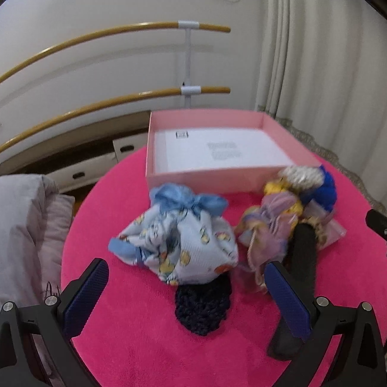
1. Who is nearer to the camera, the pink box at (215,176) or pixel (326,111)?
The pink box at (215,176).
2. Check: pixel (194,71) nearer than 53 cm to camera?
No.
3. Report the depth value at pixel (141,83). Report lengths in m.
1.21 m.
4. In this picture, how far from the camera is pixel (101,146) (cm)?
112 cm.
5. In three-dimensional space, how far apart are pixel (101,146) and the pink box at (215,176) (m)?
1.09 m.
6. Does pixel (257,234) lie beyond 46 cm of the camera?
No.
